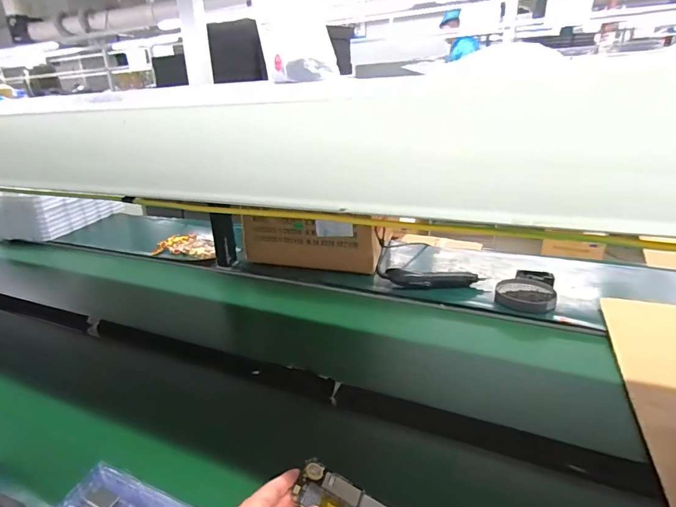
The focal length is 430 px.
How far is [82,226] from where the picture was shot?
1.476 metres

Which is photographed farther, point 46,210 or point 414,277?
point 46,210

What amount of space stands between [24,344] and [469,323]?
96.1 cm

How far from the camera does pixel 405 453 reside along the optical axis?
2.152 feet

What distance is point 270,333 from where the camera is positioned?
131.0 cm

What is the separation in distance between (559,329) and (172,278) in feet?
3.232

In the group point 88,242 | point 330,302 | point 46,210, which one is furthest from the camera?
point 88,242

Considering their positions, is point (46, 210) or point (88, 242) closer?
point (46, 210)

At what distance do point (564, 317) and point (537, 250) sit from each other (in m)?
1.923

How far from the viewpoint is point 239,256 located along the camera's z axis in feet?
3.700

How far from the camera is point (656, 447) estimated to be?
584 millimetres

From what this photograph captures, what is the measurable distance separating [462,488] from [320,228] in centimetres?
61.1

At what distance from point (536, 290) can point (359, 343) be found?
57.4cm

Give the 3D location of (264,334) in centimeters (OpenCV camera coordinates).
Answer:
(-23.6, 25.5, 132.3)

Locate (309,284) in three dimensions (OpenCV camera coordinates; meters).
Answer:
(-0.077, 0.081, 1.098)

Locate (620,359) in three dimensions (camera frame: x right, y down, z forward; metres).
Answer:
(0.456, 0.174, 0.751)

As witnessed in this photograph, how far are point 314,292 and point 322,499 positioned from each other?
2.138ft

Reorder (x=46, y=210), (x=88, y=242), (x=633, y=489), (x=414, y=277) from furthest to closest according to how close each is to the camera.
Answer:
(x=88, y=242) > (x=46, y=210) > (x=414, y=277) > (x=633, y=489)

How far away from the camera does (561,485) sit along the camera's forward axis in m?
0.572

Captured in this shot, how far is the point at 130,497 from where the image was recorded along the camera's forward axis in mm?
487

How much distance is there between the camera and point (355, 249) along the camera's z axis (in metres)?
1.027

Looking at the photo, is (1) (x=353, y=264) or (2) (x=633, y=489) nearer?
(2) (x=633, y=489)

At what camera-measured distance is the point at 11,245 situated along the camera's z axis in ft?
4.637
